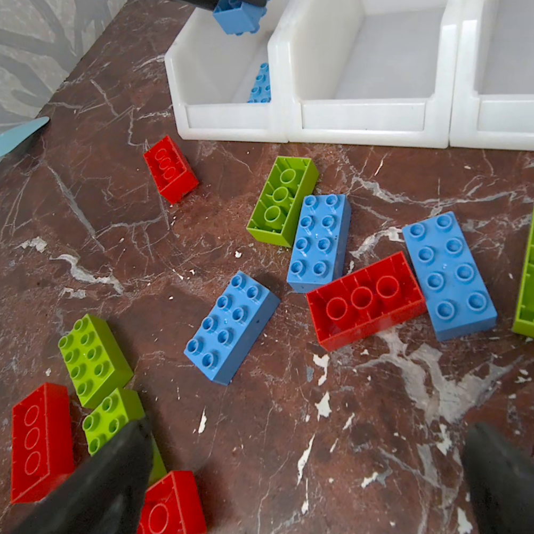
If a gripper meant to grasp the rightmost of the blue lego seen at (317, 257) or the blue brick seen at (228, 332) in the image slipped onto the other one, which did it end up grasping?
The blue brick.
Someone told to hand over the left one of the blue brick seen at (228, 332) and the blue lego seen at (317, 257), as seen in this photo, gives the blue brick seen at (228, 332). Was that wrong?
No.
